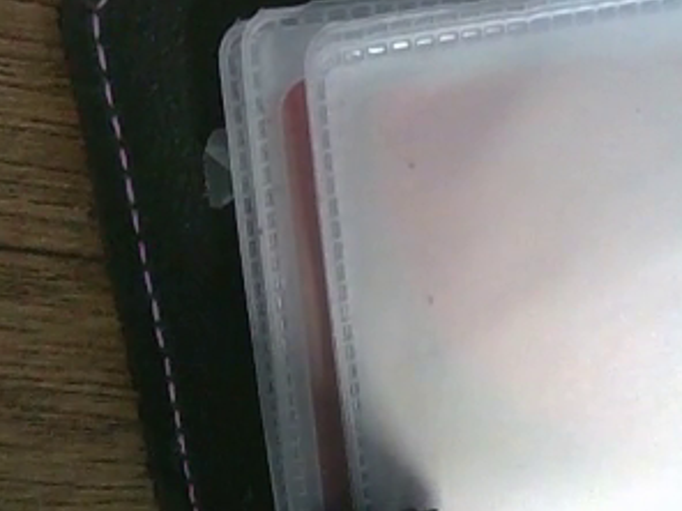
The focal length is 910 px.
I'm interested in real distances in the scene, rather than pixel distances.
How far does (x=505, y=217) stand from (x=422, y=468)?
27mm

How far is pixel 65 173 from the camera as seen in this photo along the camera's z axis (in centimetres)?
8.3

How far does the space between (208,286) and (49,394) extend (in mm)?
19

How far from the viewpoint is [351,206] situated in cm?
7.9

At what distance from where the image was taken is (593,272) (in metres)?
0.087

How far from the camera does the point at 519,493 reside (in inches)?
3.71

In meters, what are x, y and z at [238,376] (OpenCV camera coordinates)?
(-0.010, 0.012, 0.093)

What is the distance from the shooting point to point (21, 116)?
0.080 m

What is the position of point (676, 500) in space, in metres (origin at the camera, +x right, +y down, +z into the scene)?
(0.037, 0.027, 0.099)

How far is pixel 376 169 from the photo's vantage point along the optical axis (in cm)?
7.8

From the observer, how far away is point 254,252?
81 millimetres

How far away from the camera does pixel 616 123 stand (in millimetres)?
82

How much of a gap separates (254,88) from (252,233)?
0.043 feet

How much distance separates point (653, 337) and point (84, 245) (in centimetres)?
5.7

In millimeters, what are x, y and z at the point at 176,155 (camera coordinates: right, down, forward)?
(-15, -9, 83)

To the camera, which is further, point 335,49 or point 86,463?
point 86,463

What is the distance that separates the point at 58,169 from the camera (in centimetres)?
8.3

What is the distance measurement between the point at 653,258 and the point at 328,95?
0.121 feet

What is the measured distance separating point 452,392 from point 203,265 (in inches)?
1.07
